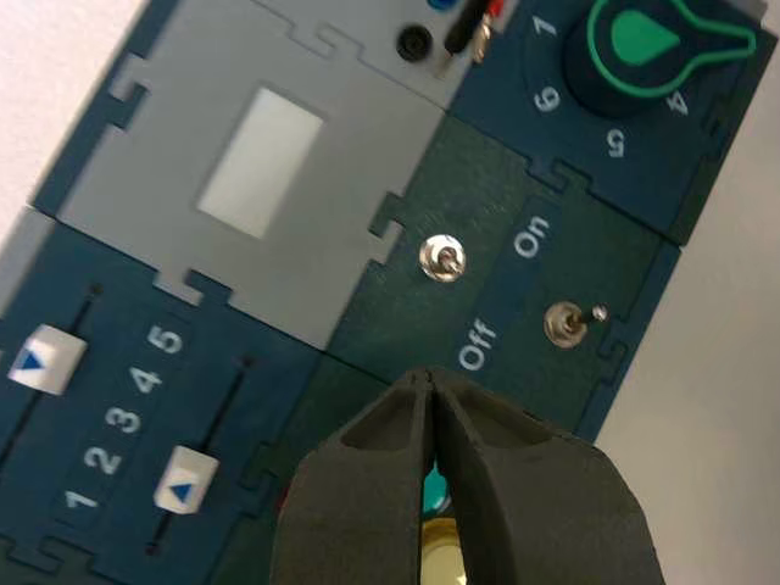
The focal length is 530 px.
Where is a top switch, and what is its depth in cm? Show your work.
Location: (443, 257)
Edge pixels: (442, 234), (442, 282)
Size in pixels = 282 - 234 = 48 px
Physical size: about 1.7 cm
Depth = focal length * physical size / size in pixels = 530 * 1.7 / 48 = 18.8 cm
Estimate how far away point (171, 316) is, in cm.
18.0
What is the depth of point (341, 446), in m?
0.088
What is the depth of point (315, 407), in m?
0.187
